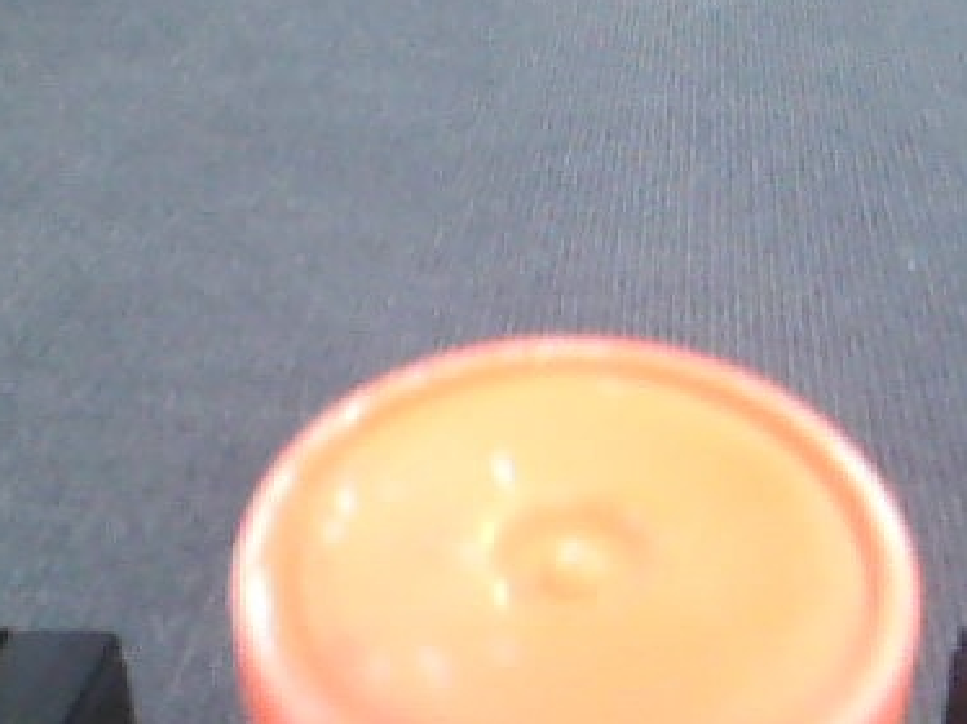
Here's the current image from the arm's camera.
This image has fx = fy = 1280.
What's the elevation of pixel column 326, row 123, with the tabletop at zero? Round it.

Around 0 inches

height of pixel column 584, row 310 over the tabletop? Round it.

Around 0 inches

